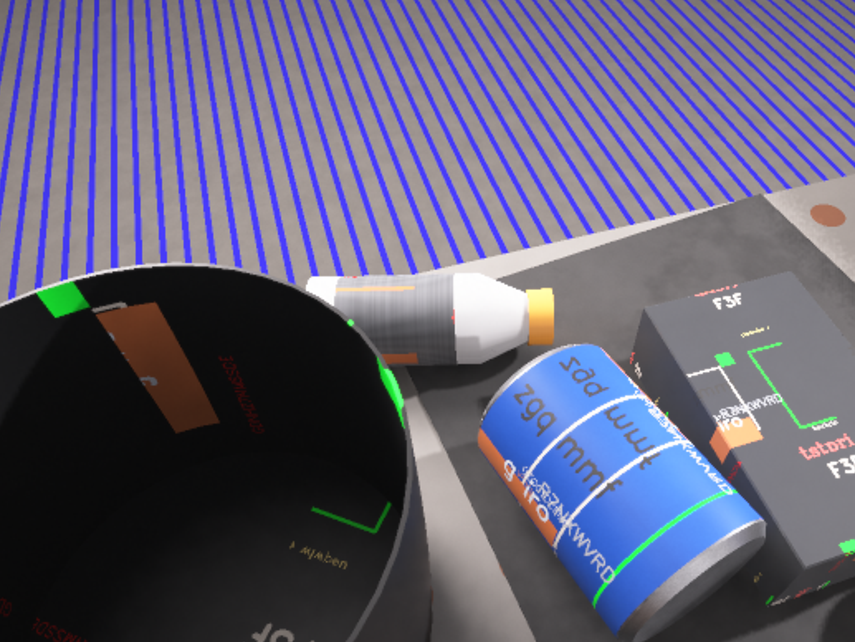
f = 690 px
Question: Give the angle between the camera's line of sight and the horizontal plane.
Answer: about 48 deg

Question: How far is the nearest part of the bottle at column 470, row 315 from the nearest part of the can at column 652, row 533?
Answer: about 0.035m

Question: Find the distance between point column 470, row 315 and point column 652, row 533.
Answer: about 0.150m

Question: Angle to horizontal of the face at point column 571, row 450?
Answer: about 30 deg

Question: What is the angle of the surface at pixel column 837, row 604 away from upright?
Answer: about 90 deg

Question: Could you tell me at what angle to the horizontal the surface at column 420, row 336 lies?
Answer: about 62 deg

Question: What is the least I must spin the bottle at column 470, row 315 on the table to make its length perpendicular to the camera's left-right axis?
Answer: about 84 deg

